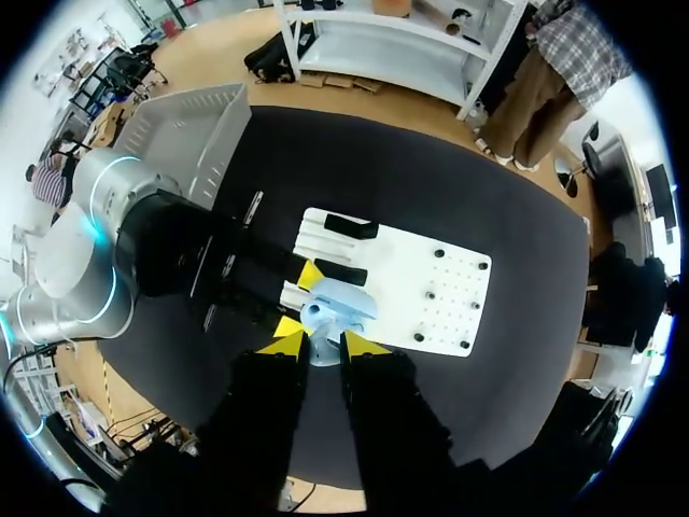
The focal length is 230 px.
dist pixel 300,75 to the case at pixel 342,305? No need to be exact. Answer: ~165 cm
How far from the camera would you say pixel 395,266 is? No need to be exact. Answer: About 30 cm from the camera.
What depth would a depth sensor at the camera report for the case at pixel 342,305? No need to be exact. Answer: Roughly 15 cm from the viewpoint.
I'm trying to tell which is farther from the camera, pixel 300,75 or pixel 185,357. Answer: Pixel 300,75 is farther.
Please report the distance between the lens and pixel 402,270. No need to be exact. Answer: Looks like 30 cm.
Depth to pixel 263,78, please. No need to be exact. Answer: Maybe 121 cm.
How far off is pixel 338,181 from whoever took this picture? No need to be exact. Answer: That's 33 cm.
